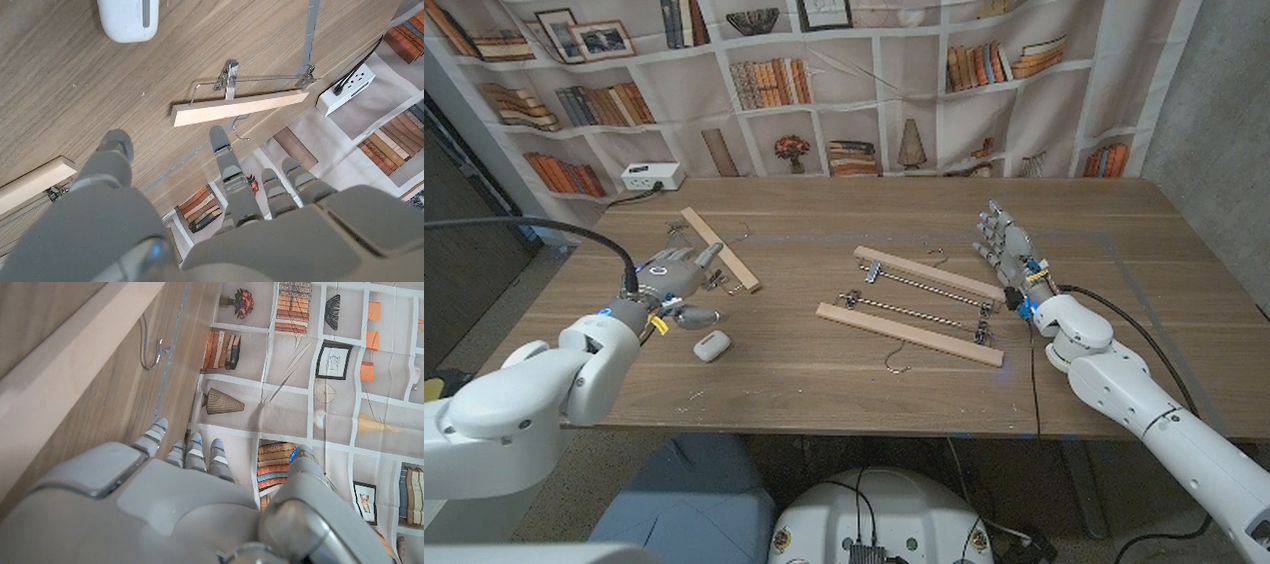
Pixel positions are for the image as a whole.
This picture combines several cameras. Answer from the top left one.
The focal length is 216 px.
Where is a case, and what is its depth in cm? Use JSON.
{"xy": [129, 9], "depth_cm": 15.8}
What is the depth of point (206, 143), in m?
0.468
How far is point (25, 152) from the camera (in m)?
0.238
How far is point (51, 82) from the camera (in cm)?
19.3
